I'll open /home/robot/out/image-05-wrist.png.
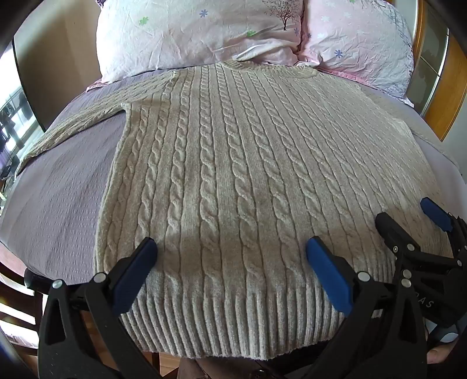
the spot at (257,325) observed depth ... 0.09 meters
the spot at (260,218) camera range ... 0.13 meters
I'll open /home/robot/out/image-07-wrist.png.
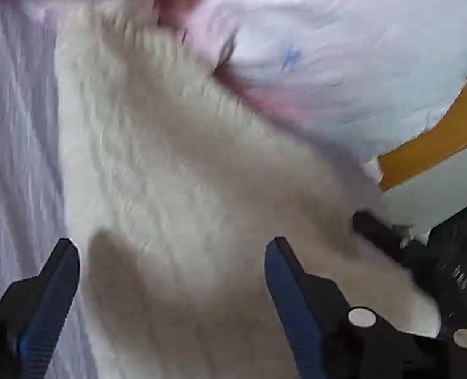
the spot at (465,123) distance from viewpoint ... 1.59 meters
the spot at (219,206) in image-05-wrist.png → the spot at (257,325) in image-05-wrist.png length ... 0.09 meters
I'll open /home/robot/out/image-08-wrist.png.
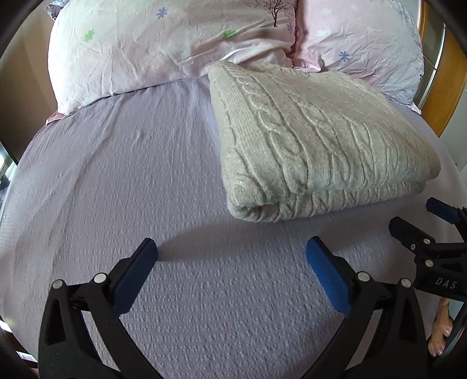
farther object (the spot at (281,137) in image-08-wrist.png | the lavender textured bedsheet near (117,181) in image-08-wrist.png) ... the lavender textured bedsheet near (117,181) in image-08-wrist.png
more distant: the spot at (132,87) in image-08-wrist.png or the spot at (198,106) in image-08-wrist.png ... the spot at (132,87) in image-08-wrist.png
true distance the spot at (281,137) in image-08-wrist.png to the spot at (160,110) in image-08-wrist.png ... 0.18 meters
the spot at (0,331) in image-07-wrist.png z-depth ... 0.07 meters
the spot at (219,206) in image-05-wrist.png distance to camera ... 0.13 meters
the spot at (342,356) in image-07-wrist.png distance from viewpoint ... 0.07 meters
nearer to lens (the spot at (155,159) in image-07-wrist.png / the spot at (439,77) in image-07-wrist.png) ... the spot at (155,159) in image-07-wrist.png
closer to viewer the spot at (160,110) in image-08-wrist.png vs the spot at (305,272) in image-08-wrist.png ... the spot at (305,272) in image-08-wrist.png
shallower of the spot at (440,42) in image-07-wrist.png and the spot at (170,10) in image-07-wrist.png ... the spot at (170,10) in image-07-wrist.png
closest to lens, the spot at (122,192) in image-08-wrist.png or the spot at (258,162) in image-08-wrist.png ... the spot at (258,162) in image-08-wrist.png
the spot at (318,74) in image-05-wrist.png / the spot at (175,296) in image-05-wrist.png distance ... 0.47 meters
